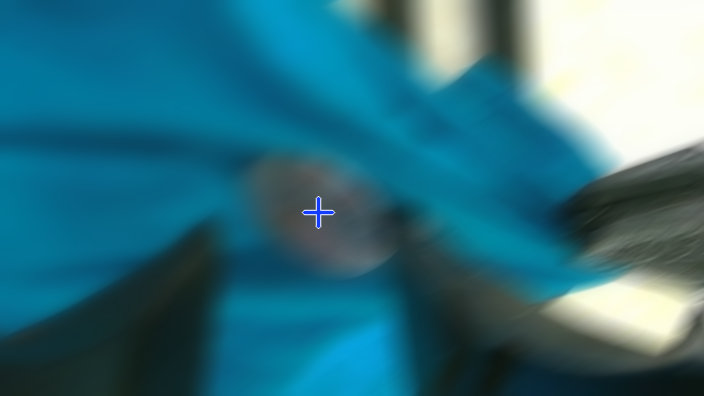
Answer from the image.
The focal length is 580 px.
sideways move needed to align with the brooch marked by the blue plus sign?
0.2 centimeters right.
